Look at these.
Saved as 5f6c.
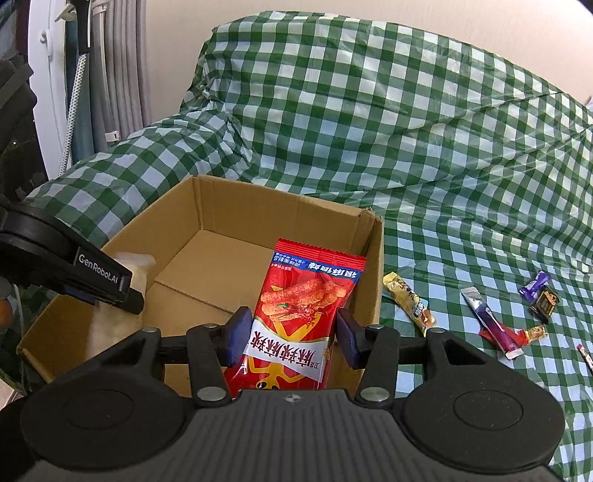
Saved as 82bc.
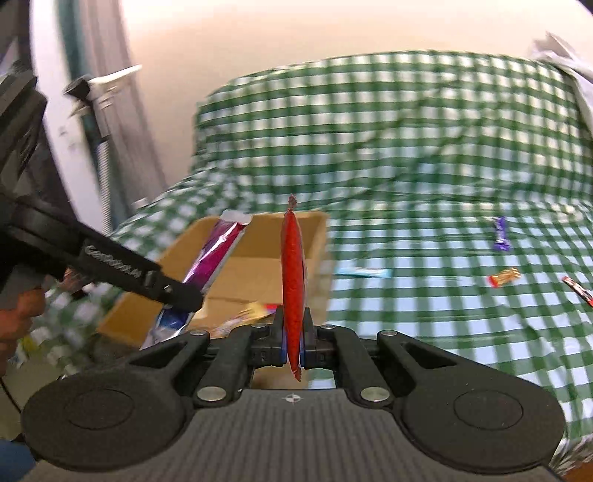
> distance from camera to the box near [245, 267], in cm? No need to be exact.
57 centimetres
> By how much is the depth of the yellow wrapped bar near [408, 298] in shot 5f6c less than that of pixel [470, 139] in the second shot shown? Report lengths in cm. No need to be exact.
20 centimetres
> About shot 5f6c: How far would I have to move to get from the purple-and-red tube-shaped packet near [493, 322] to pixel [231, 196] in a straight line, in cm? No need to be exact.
45 centimetres
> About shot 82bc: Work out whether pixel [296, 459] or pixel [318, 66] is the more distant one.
Pixel [318, 66]
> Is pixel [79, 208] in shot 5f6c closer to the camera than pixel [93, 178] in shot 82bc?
Yes
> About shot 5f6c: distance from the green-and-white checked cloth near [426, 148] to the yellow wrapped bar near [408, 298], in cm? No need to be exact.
34 centimetres
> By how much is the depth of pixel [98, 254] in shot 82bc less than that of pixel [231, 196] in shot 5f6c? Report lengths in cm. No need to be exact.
23 centimetres
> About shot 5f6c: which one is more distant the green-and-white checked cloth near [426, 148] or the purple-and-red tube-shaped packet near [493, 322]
The green-and-white checked cloth
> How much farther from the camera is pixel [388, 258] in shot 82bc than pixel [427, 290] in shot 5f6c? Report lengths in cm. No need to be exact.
13 centimetres
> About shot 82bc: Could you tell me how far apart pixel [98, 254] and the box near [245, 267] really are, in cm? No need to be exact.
41 centimetres
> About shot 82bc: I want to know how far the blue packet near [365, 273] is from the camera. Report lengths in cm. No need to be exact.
52 centimetres
